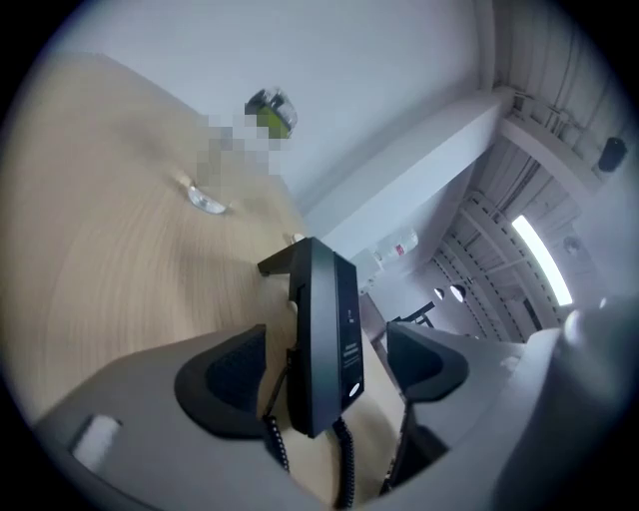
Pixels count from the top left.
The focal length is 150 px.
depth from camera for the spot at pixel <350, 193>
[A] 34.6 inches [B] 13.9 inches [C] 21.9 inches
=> A
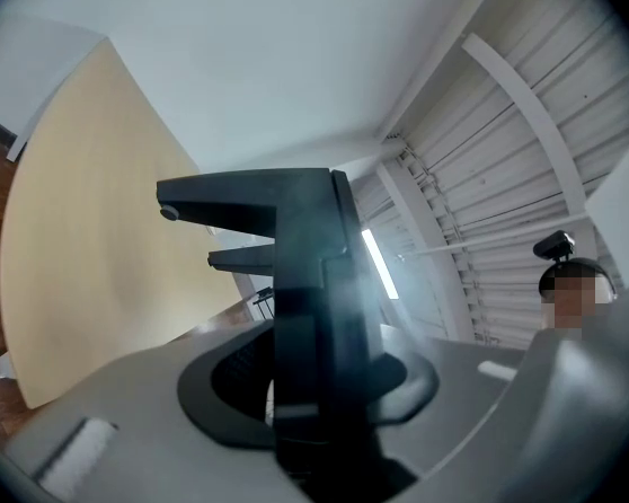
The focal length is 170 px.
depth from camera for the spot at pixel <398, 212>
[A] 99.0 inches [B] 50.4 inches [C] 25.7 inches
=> A
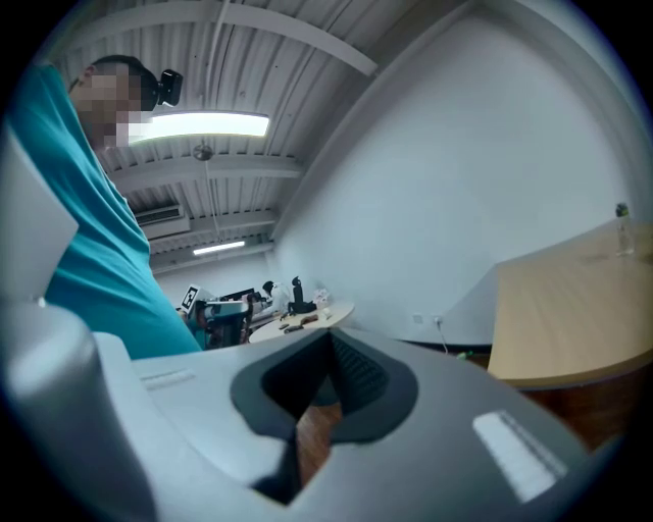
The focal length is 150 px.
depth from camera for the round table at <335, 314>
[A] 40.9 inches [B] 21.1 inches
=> A
